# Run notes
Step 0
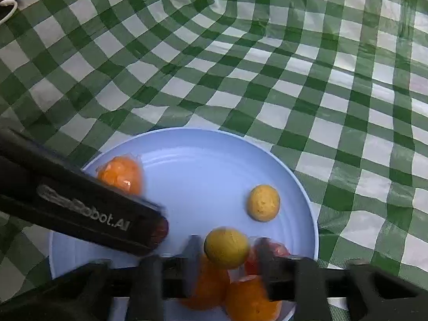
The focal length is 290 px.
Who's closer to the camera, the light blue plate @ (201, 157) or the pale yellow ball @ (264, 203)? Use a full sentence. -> Comparing the light blue plate @ (201, 157) and the pale yellow ball @ (264, 203), the smaller distance from the camera belongs to the pale yellow ball.
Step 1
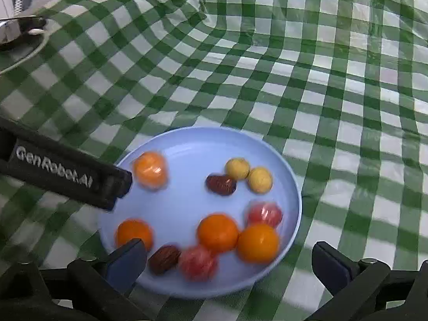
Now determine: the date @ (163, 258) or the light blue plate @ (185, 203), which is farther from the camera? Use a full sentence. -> Of the pair the date @ (163, 258) and the light blue plate @ (185, 203), the one farther out is the light blue plate.
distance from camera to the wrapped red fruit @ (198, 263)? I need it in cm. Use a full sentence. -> The wrapped red fruit @ (198, 263) is at a depth of 23.1 centimetres.
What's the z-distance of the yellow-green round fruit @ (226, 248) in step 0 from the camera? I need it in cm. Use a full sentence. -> Measured from the camera, the yellow-green round fruit @ (226, 248) in step 0 is 13.5 centimetres away.
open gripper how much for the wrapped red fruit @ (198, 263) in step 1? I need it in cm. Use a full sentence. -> The wrapped red fruit @ (198, 263) in step 1 has a width of 3.3 centimetres.
